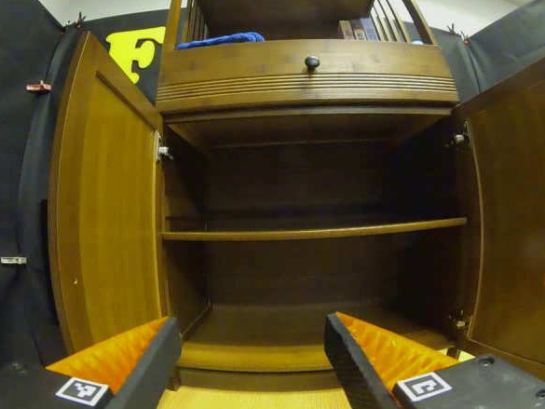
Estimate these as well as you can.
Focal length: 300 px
3D dist the dark knob at <312, 62> to the blue cloth at <218, 40> ... 22.4 centimetres
3D dist the wooden shoe cabinet at <308, 120> to the bare inner shelf at <313, 232> ... 24.7 centimetres
3D dist point <432, 359> to point <42, 84> ... 129.5 centimetres
3D dist point <195, 103> to point <442, 2> ... 168.3 centimetres
3D dist point <300, 216> to point <419, 246> ... 36.0 centimetres
